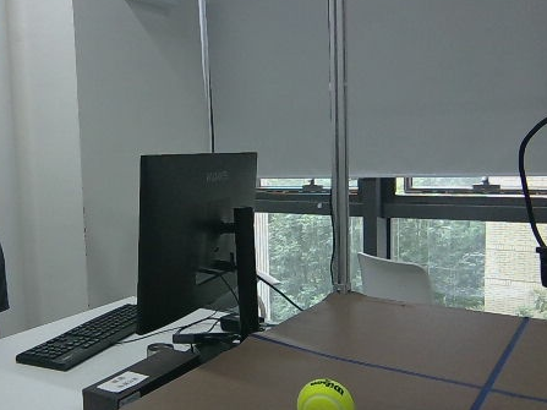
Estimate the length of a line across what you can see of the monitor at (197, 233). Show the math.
Real size ≈ 31.0 cm
Opposite edges: (197, 154), (197, 307)
Size in the image = 307 − 154 = 153 px
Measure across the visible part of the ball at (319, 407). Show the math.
Real size ≈ 6.6 cm
Opposite edges: (297, 407), (354, 407)
Size in the image = 354 − 297 = 57 px
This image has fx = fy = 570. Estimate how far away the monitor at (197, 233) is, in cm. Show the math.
Depth = focal length × real size ÷ size in the image = 570 × 31.0 ÷ 153 = 115.5 cm
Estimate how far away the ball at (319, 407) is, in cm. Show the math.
Depth = focal length × real size ÷ size in the image = 570 × 6.6 ÷ 57 = 66.0 cm
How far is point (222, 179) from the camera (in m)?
1.214
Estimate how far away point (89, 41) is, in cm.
222.2
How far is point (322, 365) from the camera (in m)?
0.909
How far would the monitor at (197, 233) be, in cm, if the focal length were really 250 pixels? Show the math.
Depth = focal length × real size ÷ size in the image = 250 × 31.0 ÷ 153 = 50.7 cm
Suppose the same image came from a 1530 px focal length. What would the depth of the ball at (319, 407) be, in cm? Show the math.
Depth = focal length × real size ÷ size in the image = 1530 × 6.6 ÷ 57 = 177.2 cm
